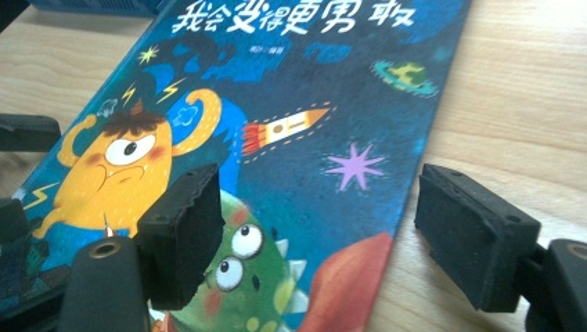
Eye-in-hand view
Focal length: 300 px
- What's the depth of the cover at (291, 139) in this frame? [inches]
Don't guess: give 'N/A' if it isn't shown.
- 5.2 inches
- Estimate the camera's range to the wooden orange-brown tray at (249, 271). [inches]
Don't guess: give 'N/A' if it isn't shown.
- N/A
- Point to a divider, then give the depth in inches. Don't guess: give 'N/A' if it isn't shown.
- N/A
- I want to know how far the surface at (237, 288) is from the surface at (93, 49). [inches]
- 10.5 inches
